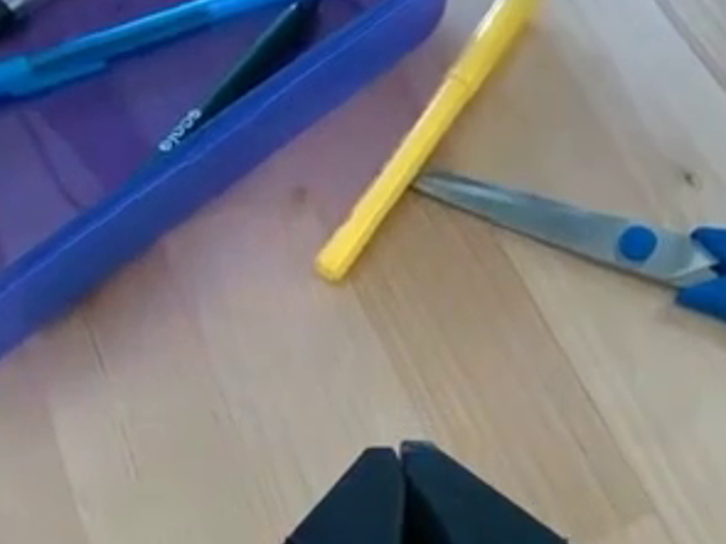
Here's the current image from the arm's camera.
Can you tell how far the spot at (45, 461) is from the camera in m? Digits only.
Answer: 0.21
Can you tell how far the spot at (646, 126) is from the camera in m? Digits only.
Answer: 0.26
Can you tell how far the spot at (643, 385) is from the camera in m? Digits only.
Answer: 0.23
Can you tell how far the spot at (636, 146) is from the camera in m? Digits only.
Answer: 0.26
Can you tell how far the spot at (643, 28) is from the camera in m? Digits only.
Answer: 0.28
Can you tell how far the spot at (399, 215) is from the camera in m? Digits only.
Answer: 0.25
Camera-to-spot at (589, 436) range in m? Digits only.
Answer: 0.22
